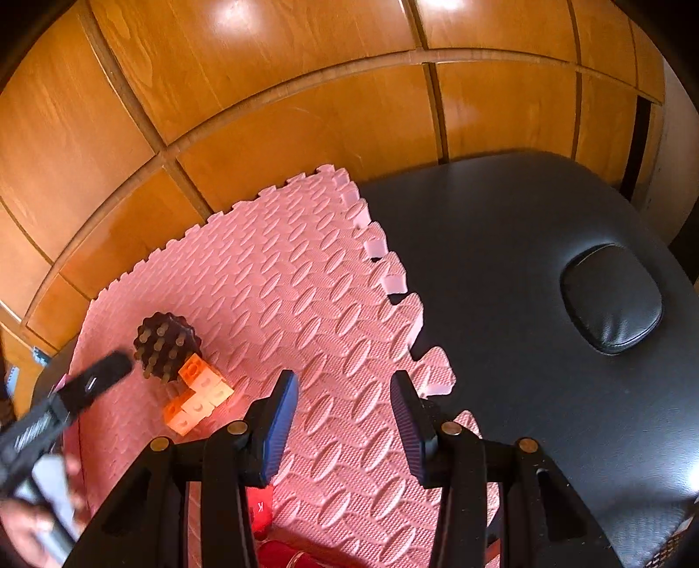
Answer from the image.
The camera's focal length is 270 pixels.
Could you estimate how far the point at [135, 172] is from the camera? Round it. Spell it out.
Answer:
Eleven inches.
Camera distance of the point at [316, 472]? Round it. Spell it out.
Answer:
Six inches.
How far is the point at [530, 168] from where the picture was taken? Round it. Spell it out.
Answer:
Eleven inches.
Depth of the point at [291, 145] from the viewer? Round it. Spell it out.
Answer:
Thirteen inches.
Seen from the camera, which is farther off, the point at [234, 356] or the point at [278, 98]?
Answer:
The point at [278, 98].
What's the distance from my viewpoint to the point at [301, 183]? Round it. Spell it out.
Answer:
Thirteen inches.
